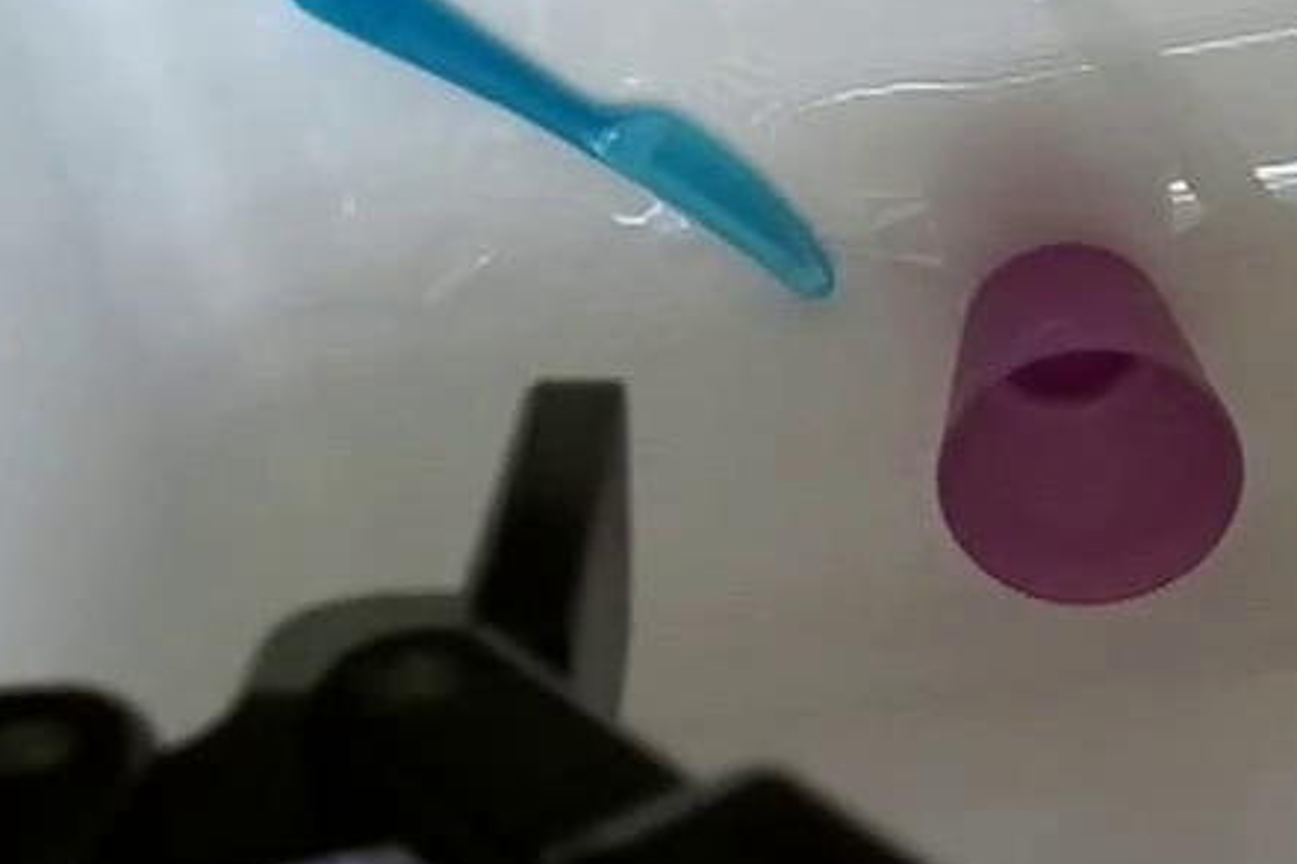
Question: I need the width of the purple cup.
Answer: 7.5 centimeters

